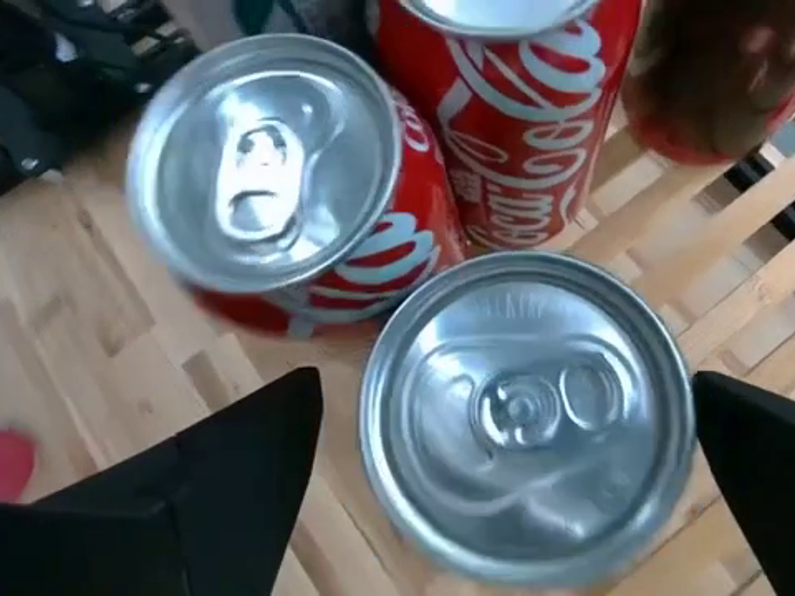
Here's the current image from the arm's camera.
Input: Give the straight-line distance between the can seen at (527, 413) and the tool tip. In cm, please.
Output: 1.8 cm
